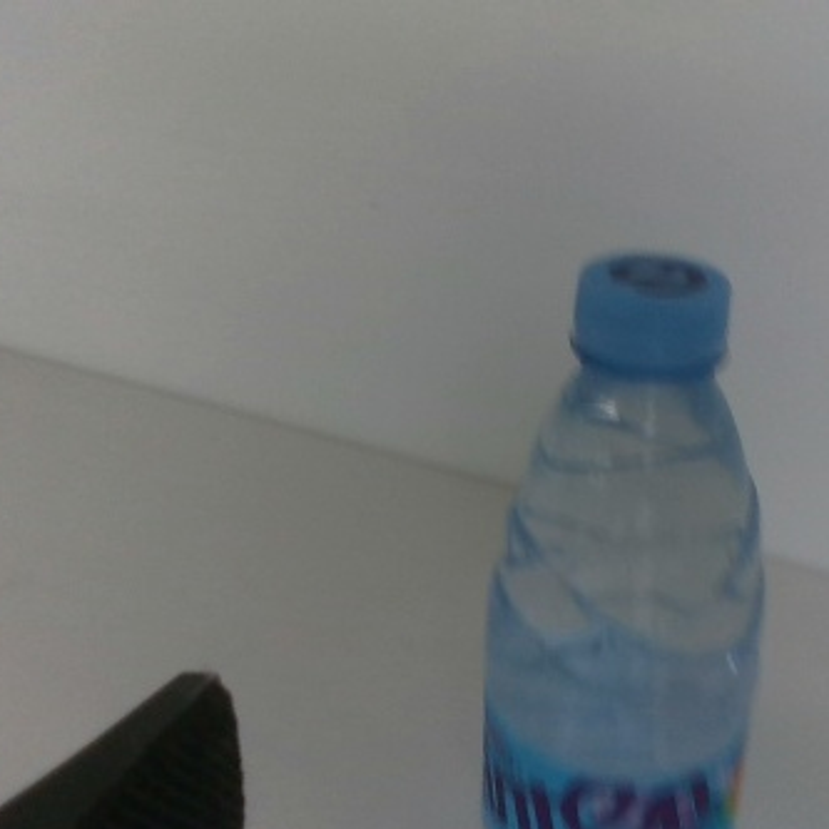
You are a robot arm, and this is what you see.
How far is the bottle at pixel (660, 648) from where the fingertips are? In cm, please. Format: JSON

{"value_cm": 13.0}

